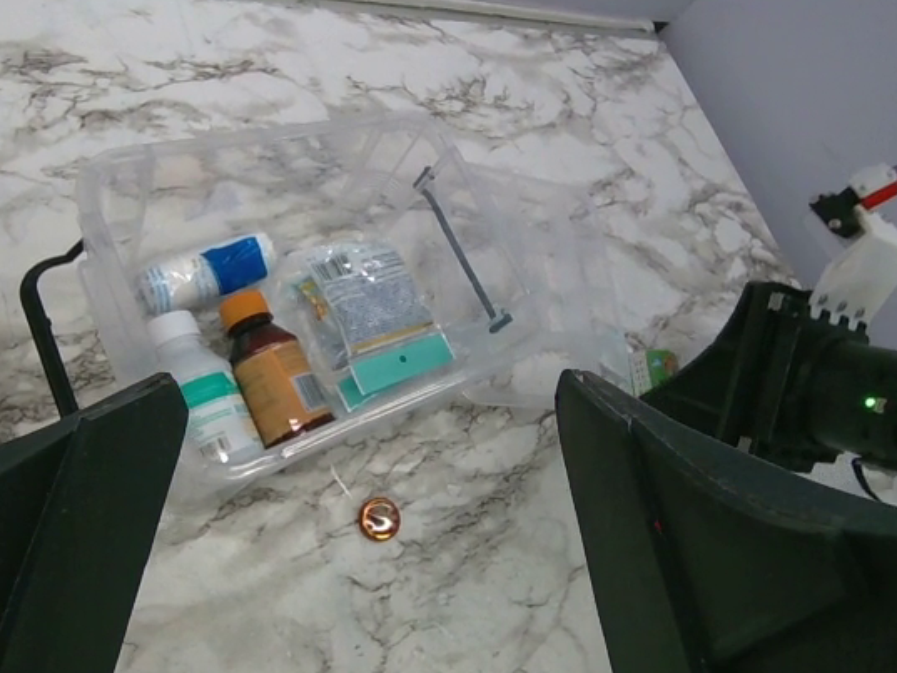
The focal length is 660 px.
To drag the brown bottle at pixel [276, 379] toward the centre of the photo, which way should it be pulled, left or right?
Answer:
Right
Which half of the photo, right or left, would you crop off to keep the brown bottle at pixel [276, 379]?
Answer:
Right
